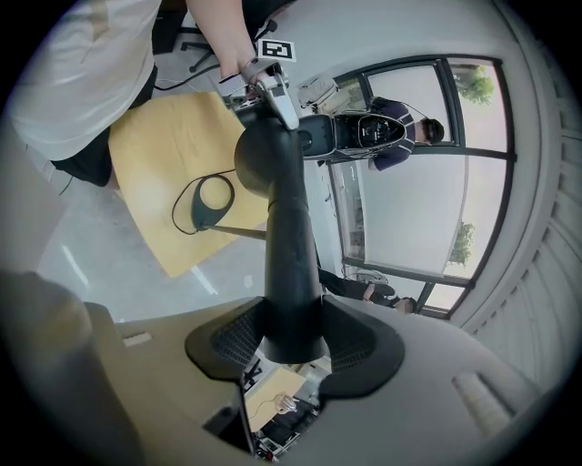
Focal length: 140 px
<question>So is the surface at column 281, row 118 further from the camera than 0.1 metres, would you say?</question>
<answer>Yes</answer>
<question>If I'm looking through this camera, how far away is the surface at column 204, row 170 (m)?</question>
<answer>Roughly 0.4 metres</answer>
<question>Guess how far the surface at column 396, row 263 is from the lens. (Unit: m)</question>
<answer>Roughly 1.8 metres</answer>
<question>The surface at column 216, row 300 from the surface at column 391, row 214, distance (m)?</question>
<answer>Roughly 2.3 metres</answer>
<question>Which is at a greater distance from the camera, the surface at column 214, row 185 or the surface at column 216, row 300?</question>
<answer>The surface at column 216, row 300</answer>
